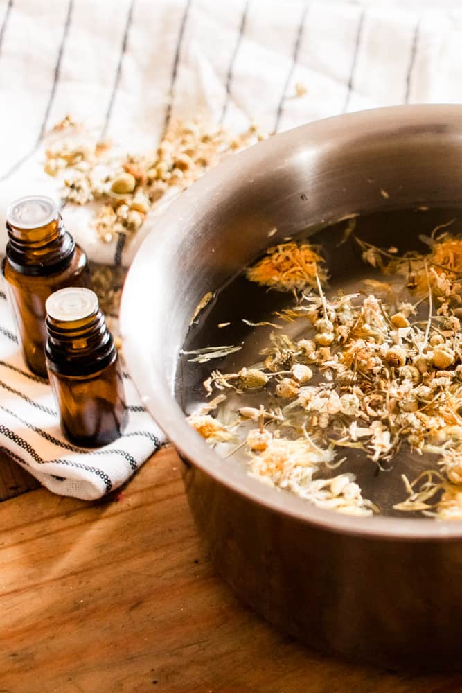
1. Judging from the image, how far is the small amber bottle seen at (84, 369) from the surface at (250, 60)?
Roughly 18.7 centimeters.
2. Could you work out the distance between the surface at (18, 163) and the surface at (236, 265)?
Roughly 12.7 centimeters.
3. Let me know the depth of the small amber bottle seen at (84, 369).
Roughly 39.9 centimeters.
